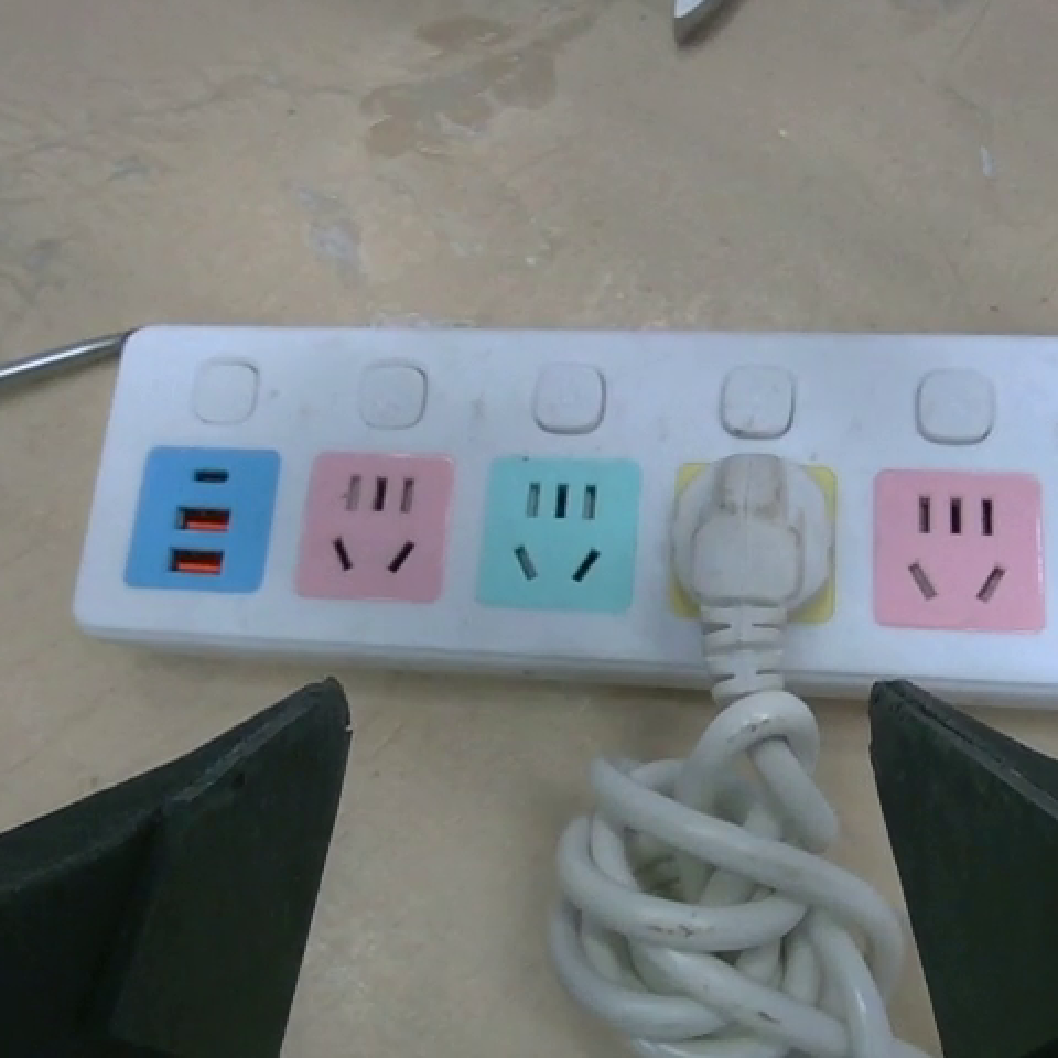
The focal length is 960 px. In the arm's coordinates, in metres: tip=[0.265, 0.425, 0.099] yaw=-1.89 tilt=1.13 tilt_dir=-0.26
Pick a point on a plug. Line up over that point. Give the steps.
Plug: at (750, 534)
Spot straight below the gripper: (657, 758)
Offset right in the picture ≈ 0.023 m
Offset up in the picture ≈ 0.034 m
Picture right, in the arm's axes = (cos(yaw), sin(yaw)) = (cos(-1.89), sin(-1.89)) = (-0.314, -0.949)
Picture up, in the arm's axes = (-sin(yaw), cos(yaw)) = (0.949, -0.314)
Move = offset right · picture right + offset up · picture up = 0.023 · (-0.314, -0.949) + 0.034 · (0.949, -0.314) = (0.025, -0.033) m
Goal = tip + move = (0.265, 0.425) + (0.025, -0.033) = (0.290, 0.392) m
Distance to move = √(0.025² + (-0.033)²) = 0.041 m
Lined up already (within 0.02 m)? 0.041 ≥ 0.02, so no
